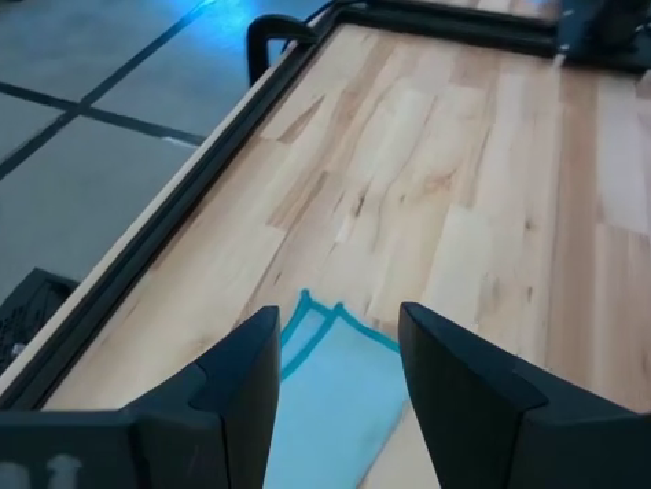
Measured from the fingertips, the cloth at pixel [333, 393] is 214 millimeters away.
